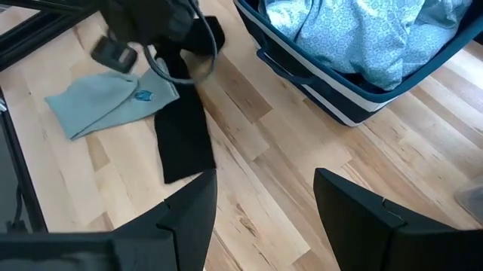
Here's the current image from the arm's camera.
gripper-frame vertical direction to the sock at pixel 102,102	down
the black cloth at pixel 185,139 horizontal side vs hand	left
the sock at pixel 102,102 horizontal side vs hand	left
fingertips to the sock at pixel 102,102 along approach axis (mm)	340
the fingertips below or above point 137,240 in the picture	above
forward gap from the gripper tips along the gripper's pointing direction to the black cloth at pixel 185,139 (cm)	27.9
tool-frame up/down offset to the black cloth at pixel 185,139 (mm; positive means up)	-91
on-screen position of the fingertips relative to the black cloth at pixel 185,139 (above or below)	below
